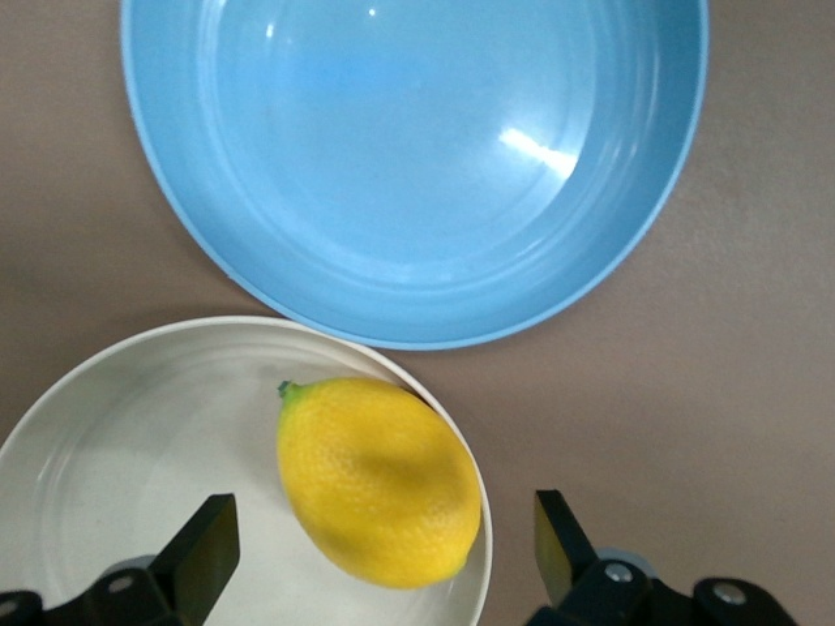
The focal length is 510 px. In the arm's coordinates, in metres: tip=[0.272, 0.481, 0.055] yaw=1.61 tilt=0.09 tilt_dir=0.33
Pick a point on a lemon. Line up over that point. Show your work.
Lemon: at (379, 479)
Going straight down, the gripper lands at: (387, 497)
Offset right in the picture: about -0.003 m
Offset up in the picture: about 0.005 m
Picture right, in the arm's axes = (cos(yaw), sin(yaw)) = (cos(1.61), sin(1.61)) = (-0.039, 0.999)
Picture up, in the arm's axes = (-sin(yaw), cos(yaw)) = (-0.999, -0.039)
Move = offset right * picture right + offset up * picture up = -0.003 * (-0.039, 0.999) + 0.005 * (-0.999, -0.039) = (-0.005, -0.003) m
Goal = tip + move = (0.272, 0.481) + (-0.005, -0.003) = (0.267, 0.478) m
Distance to move = sqrt((-0.005)^2 + (-0.003)^2) = 0.006 m
Lined up before the move (within 0.02 m)? 0.006 < 0.02, so yes
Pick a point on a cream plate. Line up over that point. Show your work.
Cream plate: at (105, 445)
Going straight down, the gripper lands at: (387, 497)
Offset right in the picture: about -0.115 m
Offset up in the picture: about 0.002 m
Picture right, in the arm's axes = (cos(yaw), sin(yaw)) = (cos(1.61), sin(1.61)) = (-0.039, 0.999)
Picture up, in the arm's axes = (-sin(yaw), cos(yaw)) = (-0.999, -0.039)
Move = offset right * picture right + offset up * picture up = -0.115 * (-0.039, 0.999) + 0.002 * (-0.999, -0.039) = (0.002, -0.115) m
Goal = tip + move = (0.272, 0.481) + (0.002, -0.115) = (0.274, 0.366) m
Distance to move = sqrt(0.002^2 + (-0.115)^2) = 0.115 m
Lined up before the move (within 0.02 m)? 0.115 >= 0.02, so no
